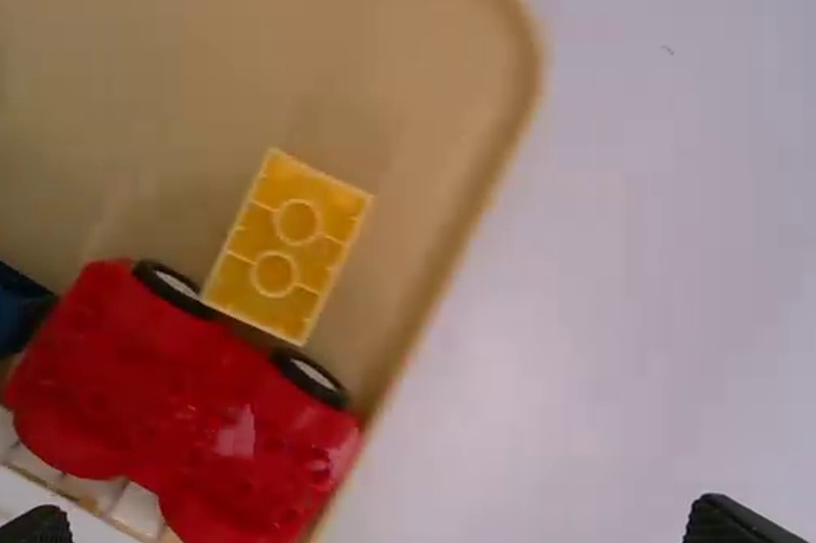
From the small yellow brick at (286, 248) to the red vehicle at (178, 414) it is 5.6 centimeters.
The physical width of the small yellow brick comes out to 3.2 centimeters.
Physically, the small yellow brick is about 4.7 centimeters in length.
